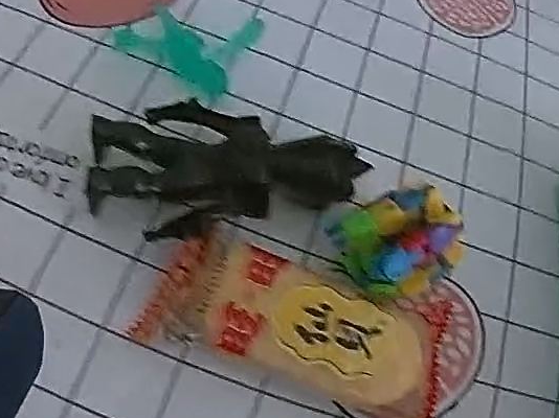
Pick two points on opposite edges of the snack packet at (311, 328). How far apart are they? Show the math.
Physical size: about 9.9 cm
Edges: (164, 275), (439, 375)
Size in the image = sqrt((439 - 164)^2 + (375 - 275)^2) = 293 px
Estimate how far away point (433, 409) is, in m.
0.196
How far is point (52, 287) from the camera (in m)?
0.206
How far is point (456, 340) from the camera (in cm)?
23.3
